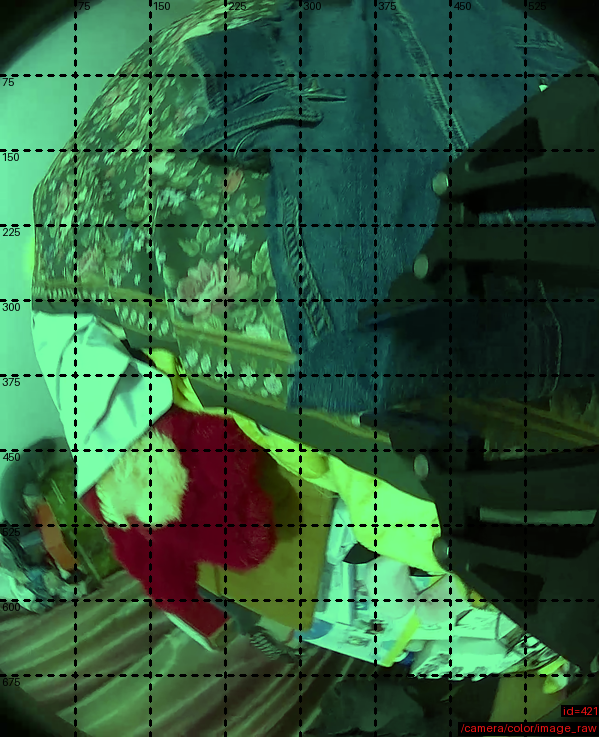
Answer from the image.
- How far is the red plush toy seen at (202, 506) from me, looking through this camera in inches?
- 8.9 inches.
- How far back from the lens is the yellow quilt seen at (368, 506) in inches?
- 5.9 inches.
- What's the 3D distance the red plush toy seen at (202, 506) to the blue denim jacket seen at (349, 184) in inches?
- 10.6 inches.
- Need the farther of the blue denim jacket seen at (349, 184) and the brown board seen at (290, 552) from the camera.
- The brown board.
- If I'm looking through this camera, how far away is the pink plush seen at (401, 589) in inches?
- 10.9 inches.
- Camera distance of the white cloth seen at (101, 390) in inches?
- 11.3 inches.
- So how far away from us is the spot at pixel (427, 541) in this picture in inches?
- 5.7 inches.
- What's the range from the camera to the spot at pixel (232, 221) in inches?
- 7.3 inches.
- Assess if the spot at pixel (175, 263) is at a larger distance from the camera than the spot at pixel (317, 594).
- No.
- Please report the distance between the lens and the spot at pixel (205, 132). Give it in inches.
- 6.0 inches.
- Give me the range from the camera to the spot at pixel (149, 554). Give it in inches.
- 8.8 inches.
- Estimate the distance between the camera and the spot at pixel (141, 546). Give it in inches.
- 9.1 inches.
